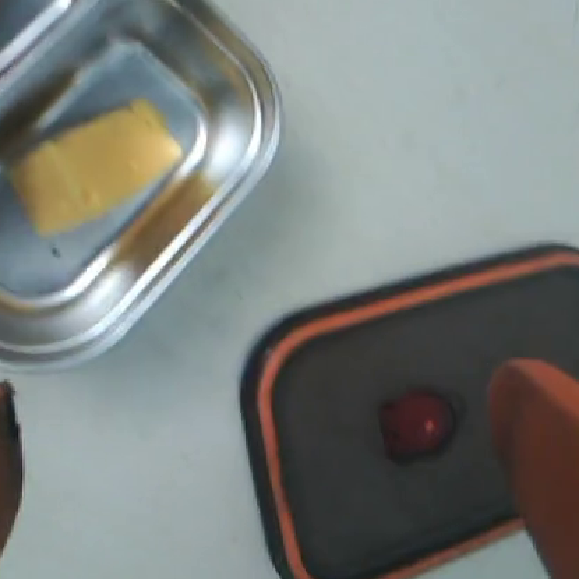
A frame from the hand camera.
How far ahead of the fingertips is the cheese, measured along the gripper's pointing direction in centimetres? Return JSON.
=> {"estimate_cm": 16.5}
Would the gripper have to move left or right to meet the cheese? Return JSON.
=> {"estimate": "left"}
Vertically, in the tool's frame, how far is it from the tool tip's line to the cheese in centimetres? Return JSON. Positive means up.
=> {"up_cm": 0.4}
